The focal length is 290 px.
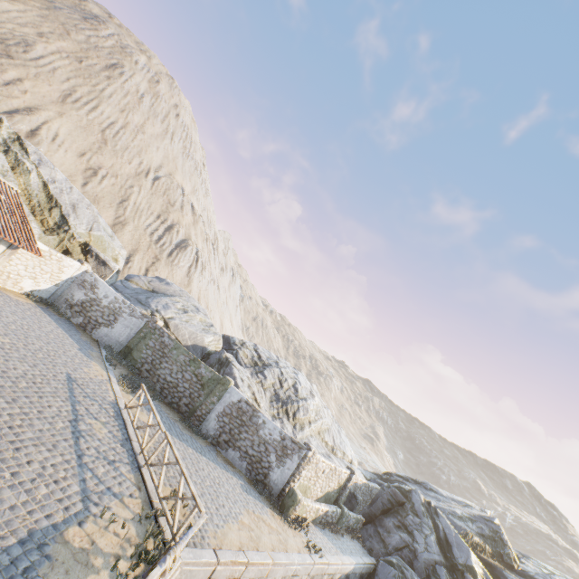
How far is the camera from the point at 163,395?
17.1 metres

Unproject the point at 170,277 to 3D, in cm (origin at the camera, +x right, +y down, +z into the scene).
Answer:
(-1804, -185, 4391)

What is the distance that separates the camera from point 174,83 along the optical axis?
75125 mm

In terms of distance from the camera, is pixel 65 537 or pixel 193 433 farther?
pixel 193 433

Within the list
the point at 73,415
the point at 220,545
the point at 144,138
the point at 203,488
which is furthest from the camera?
the point at 144,138

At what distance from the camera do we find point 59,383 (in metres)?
11.0

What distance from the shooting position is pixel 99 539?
6512mm

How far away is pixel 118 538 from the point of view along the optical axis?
6859mm

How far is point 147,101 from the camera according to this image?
60.4m

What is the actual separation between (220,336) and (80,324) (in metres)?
9.46

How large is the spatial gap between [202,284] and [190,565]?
4701 centimetres

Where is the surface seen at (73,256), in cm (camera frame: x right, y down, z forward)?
(-1457, -223, 1955)

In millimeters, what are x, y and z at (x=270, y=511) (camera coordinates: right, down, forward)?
(-878, 10513, 13703)

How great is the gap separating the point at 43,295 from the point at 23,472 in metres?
14.5

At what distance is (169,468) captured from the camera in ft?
36.2

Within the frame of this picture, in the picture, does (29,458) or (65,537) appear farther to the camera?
(29,458)

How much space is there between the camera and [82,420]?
9969mm

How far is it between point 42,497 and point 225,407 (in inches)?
415

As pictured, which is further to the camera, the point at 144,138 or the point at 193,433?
the point at 144,138

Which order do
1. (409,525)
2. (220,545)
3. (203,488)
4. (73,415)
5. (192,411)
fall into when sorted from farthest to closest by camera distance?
(409,525) > (192,411) > (203,488) > (73,415) > (220,545)

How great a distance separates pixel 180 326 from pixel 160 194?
4097 cm

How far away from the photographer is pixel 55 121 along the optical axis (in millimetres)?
38000

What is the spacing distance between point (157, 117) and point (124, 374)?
6601cm
